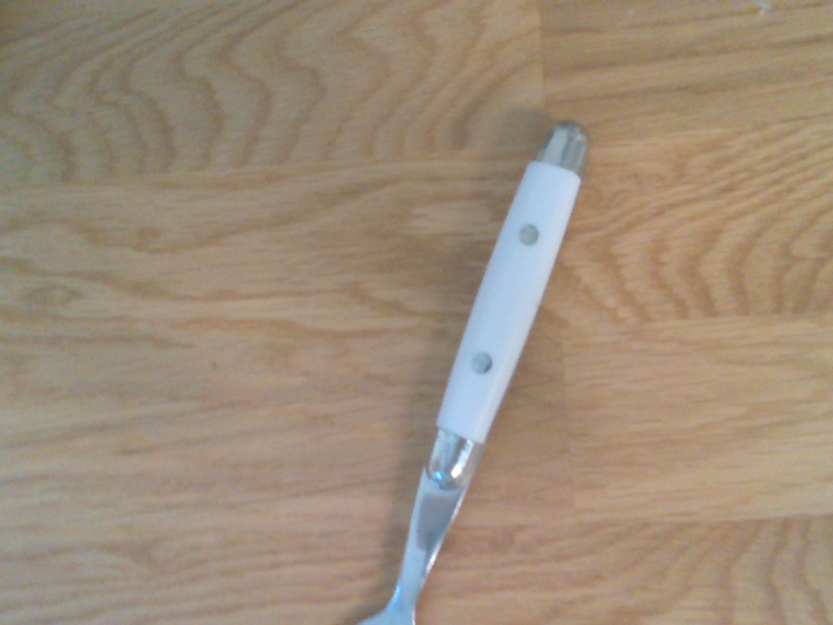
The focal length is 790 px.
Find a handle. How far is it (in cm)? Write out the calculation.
Location: (522, 261)
Opposite edges: (460, 435), (555, 166)
Apparent span = sqrt((555 - 460)**2 + (435 - 166)**2) = 285 px
Actual span ~ 7.5 cm
Distance = focal length * actual span / apparent span = 790 * 7.5 / 285 = 20.8 cm
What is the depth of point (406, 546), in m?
0.209
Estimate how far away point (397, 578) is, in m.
0.213
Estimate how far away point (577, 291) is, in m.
0.218
